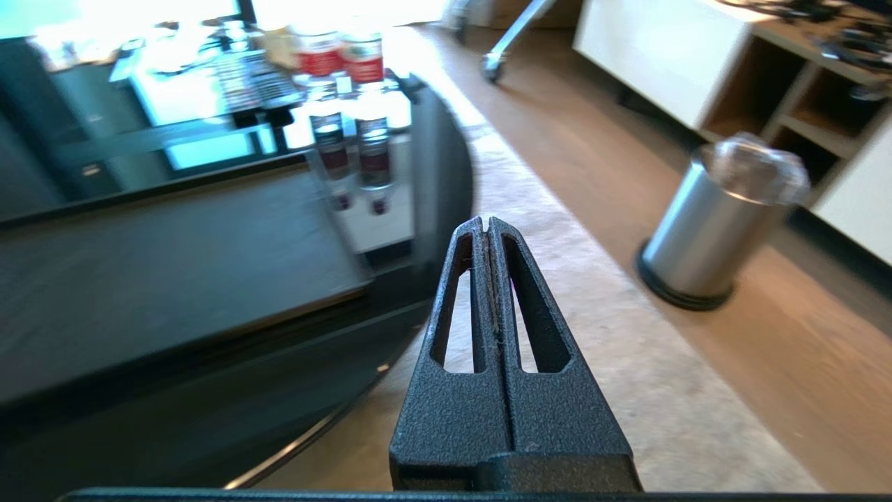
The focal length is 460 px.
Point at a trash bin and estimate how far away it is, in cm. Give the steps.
Position in the image: (717, 224)
Endpoints: (659, 296), (769, 148)
Apparent size = sqrt((769 - 659)**2 + (296 - 148)**2) = 184 px
True size ~ 37.4 cm
Distance from the camera = focal length * true size / apparent size = 460 * 37.4 / 184 = 93.5 cm
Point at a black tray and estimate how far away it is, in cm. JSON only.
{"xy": [159, 244], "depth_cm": 47.1}
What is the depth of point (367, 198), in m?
0.567
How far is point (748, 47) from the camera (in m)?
1.135
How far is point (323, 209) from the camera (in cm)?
52.1
